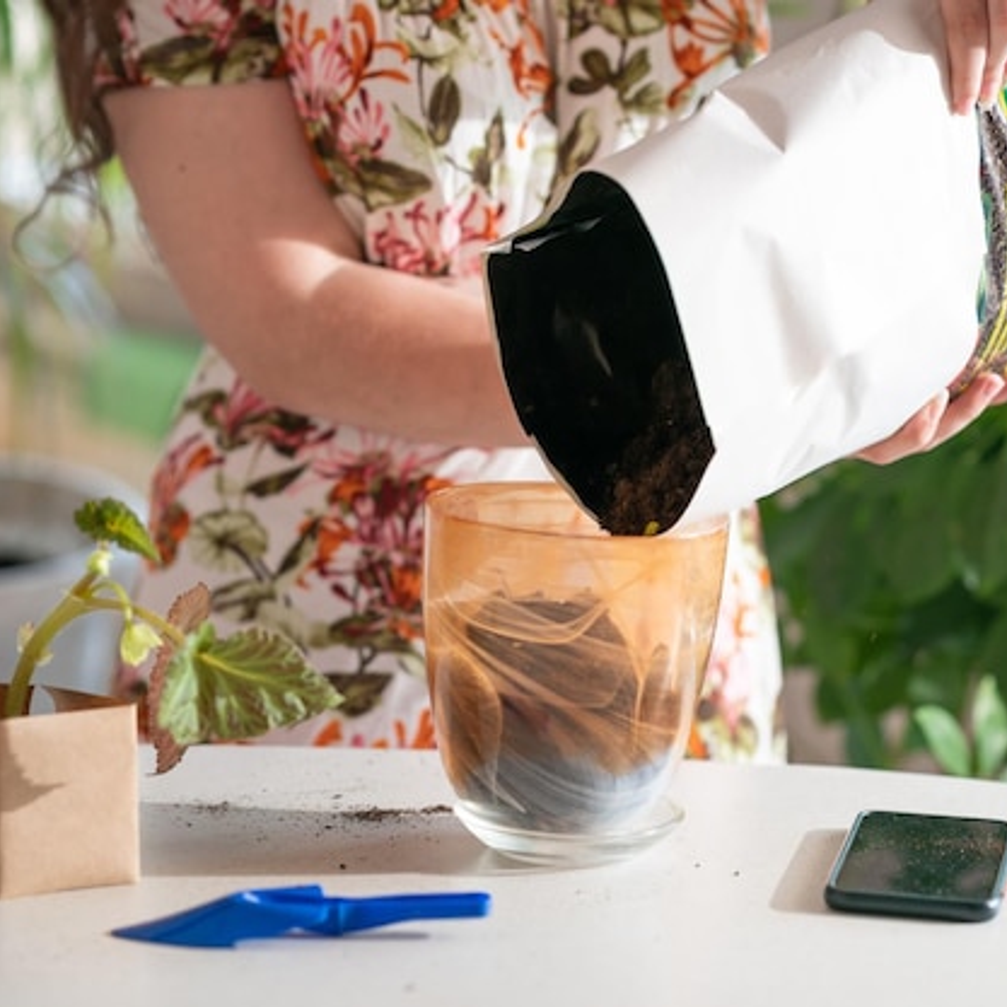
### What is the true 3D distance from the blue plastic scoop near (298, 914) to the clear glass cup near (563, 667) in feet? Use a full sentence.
Taking depth into account, the blue plastic scoop near (298, 914) and the clear glass cup near (563, 667) are 0.5 ft apart.

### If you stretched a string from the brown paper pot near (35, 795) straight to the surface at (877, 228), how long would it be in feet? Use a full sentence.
The Euclidean distance from the brown paper pot near (35, 795) to the surface at (877, 228) measures 1.4 ft.

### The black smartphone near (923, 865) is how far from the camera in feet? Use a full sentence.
Seen from the camera, the black smartphone near (923, 865) lies at a depth of 4.7 ft.

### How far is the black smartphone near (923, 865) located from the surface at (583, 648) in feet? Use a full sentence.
The black smartphone near (923, 865) and the surface at (583, 648) are 0.6 ft apart.

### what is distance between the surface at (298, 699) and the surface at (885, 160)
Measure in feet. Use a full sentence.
The straight-line distance between the surface at (298, 699) and the surface at (885, 160) is 1.1 ft.

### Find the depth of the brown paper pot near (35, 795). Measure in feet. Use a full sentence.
The distance between the lens and the brown paper pot near (35, 795) is 4.5 ft.

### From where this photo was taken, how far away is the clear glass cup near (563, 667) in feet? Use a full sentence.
The clear glass cup near (563, 667) is at a depth of 4.7 ft.

